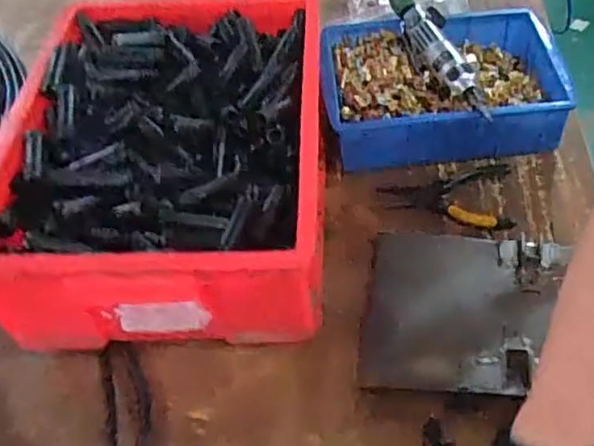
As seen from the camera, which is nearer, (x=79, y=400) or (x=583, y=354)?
(x=583, y=354)

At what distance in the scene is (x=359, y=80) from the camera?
2.547 ft

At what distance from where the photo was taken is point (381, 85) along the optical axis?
30.09 inches

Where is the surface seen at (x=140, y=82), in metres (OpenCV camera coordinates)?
(-0.168, -0.154, 0.743)

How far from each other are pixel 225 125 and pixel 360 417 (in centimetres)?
32.4

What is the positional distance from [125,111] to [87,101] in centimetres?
3.9

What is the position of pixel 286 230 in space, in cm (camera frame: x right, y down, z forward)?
(-0.8, 0.7, 62.0)

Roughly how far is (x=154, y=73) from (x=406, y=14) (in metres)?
0.32

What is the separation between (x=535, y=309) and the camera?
2.023 feet

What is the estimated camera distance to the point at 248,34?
29.71 inches

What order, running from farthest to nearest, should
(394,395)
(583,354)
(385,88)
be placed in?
(385,88) > (394,395) > (583,354)

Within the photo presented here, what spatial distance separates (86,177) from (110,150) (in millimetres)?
38

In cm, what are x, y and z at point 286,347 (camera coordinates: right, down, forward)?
(-0.8, 12.2, 63.8)

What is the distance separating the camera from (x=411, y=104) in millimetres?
750

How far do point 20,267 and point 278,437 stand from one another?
0.846ft

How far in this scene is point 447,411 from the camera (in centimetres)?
57.2

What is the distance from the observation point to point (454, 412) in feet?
1.87

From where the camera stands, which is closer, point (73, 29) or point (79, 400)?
point (79, 400)

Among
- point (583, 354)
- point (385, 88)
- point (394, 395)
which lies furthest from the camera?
point (385, 88)

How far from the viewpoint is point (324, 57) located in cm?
79.1

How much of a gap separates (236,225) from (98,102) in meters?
0.22

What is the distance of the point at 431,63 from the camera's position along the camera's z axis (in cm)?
76.6
